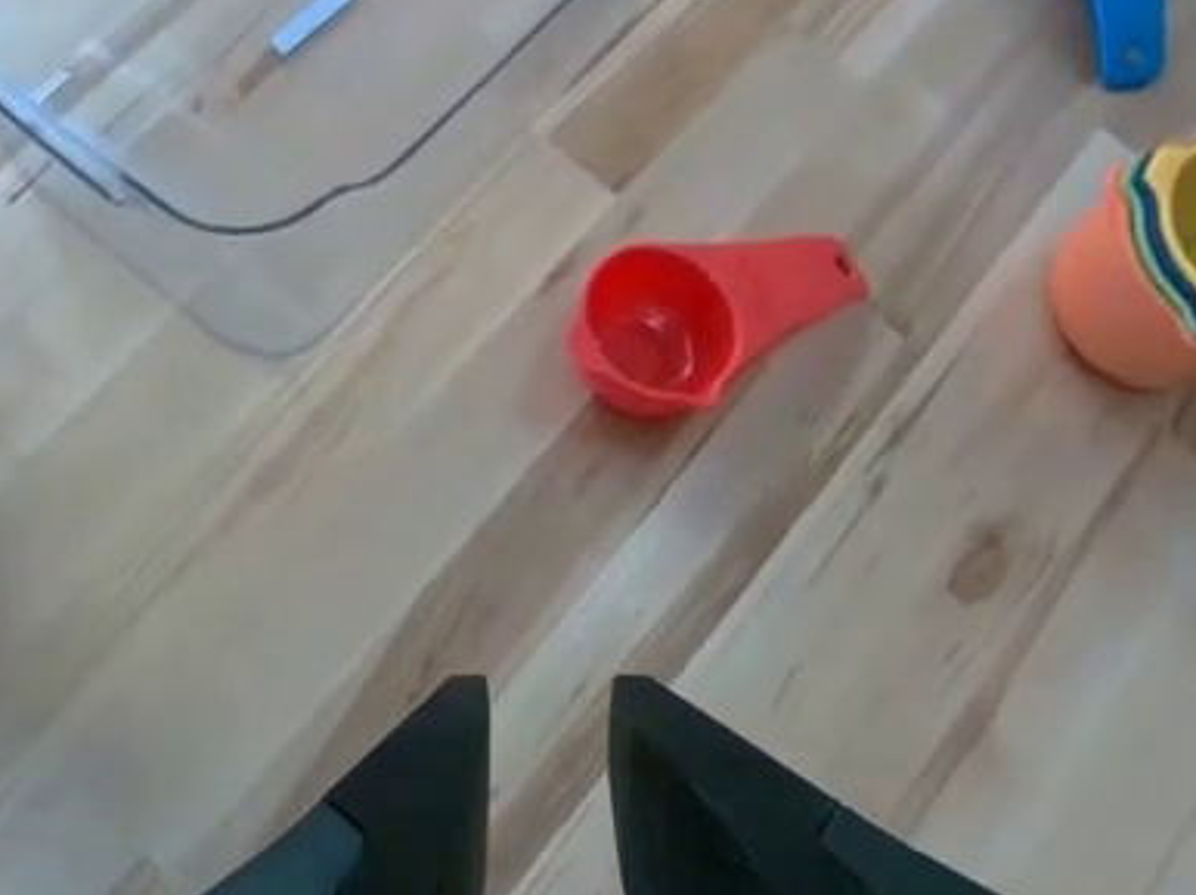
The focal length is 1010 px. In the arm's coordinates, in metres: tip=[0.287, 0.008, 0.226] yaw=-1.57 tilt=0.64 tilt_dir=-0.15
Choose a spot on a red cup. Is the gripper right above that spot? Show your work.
Red cup: at (664, 320)
Spot straight below the gripper: (424, 802)
Gap right in the image ≈ 0.087 m
Gap up in the image ≈ 0.175 m
Image right, in the arm's axes = (cos(yaw), sin(yaw)) = (cos(-1.57), sin(-1.57)) = (0.001, -1.000)
Image up, in the arm's axes = (-sin(yaw), cos(yaw)) = (1.000, 0.001)
Move = gap right · image right + gap up · image up = 0.087 · (0.001, -1.000) + 0.175 · (1.000, 0.001) = (0.175, -0.087) m
Target = tip + move = (0.287, 0.008) + (0.175, -0.087) = (0.462, -0.079) m
Distance to move = √(0.175² + (-0.087)²) = 0.195 m
Lined up (within 0.02 m)? 0.195 ≥ 0.02, so no
